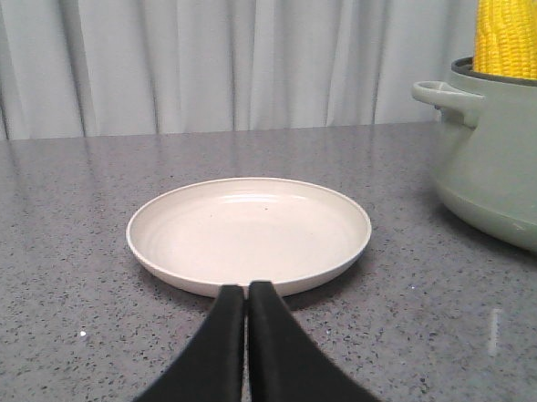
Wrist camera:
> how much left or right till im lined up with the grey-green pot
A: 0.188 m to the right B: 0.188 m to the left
A
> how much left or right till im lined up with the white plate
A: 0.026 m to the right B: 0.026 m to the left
B
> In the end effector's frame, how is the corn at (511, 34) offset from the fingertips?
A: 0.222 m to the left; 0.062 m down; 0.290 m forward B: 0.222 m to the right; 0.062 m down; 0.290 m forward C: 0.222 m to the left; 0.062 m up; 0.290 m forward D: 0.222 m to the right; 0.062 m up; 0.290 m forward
D
